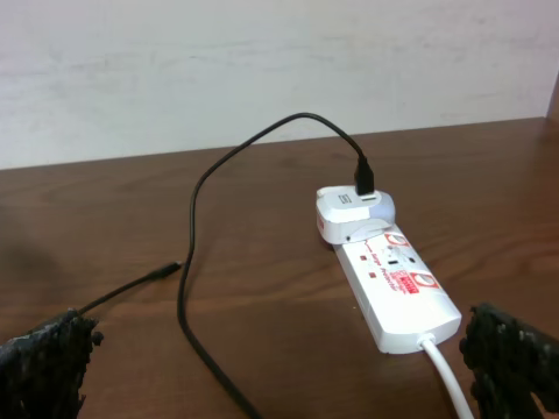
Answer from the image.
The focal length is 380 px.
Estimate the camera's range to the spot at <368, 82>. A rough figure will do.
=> 58 cm
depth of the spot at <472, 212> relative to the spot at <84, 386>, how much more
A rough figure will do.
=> 16 cm
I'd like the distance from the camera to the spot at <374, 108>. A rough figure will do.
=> 60 cm
